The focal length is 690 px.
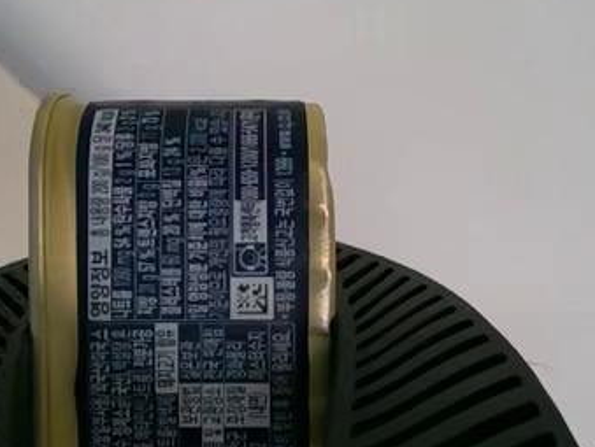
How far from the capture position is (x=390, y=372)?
9.5 cm

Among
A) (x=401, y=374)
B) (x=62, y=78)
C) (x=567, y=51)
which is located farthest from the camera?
(x=62, y=78)

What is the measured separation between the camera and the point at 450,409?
89 millimetres

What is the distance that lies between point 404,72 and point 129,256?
1.816 ft

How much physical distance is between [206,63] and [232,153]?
561 millimetres

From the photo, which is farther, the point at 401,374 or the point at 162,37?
the point at 162,37

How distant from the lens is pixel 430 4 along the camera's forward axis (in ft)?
1.861

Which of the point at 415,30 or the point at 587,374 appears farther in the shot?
the point at 587,374

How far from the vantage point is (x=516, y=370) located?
9.7 cm

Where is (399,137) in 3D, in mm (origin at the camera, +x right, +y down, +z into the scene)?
(99, -84, 688)

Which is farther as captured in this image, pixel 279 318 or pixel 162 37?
pixel 162 37

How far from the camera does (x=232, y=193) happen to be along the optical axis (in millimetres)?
104

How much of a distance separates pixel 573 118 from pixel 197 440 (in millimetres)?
611

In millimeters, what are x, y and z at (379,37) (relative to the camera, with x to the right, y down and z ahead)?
(70, -159, 600)

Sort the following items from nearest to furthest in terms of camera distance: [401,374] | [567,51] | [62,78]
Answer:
[401,374], [567,51], [62,78]

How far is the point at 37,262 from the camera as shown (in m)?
0.101

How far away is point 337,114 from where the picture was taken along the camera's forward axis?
66.9 cm

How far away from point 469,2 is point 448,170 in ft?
0.649

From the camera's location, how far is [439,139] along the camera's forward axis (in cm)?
68.1

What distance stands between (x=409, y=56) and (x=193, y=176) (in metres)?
0.536

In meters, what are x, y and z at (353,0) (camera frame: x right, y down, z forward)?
(0.045, -0.183, 0.575)

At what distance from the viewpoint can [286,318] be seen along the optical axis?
103 millimetres

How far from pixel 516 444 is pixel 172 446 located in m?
0.049
